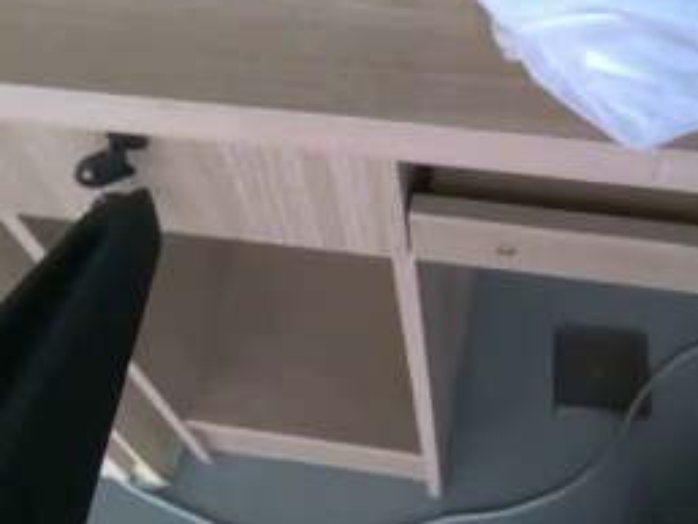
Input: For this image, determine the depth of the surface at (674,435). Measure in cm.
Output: Its depth is about 93.8 cm.
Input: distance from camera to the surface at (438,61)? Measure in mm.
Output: The camera is 384 mm from the surface at (438,61).
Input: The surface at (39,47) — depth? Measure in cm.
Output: Looks like 41.2 cm.
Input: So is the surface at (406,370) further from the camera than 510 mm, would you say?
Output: yes
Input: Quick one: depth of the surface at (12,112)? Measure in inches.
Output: About 16.4 in from the camera.
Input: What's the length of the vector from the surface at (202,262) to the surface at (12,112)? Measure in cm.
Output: They're about 50.1 cm apart.
